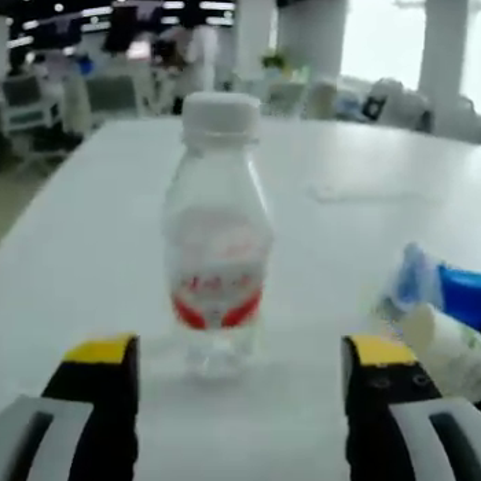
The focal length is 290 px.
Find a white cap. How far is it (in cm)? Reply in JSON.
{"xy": [216, 116], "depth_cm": 10.6}
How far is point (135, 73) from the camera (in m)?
1.700
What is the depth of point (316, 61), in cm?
446.4
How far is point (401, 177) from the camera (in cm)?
55.6
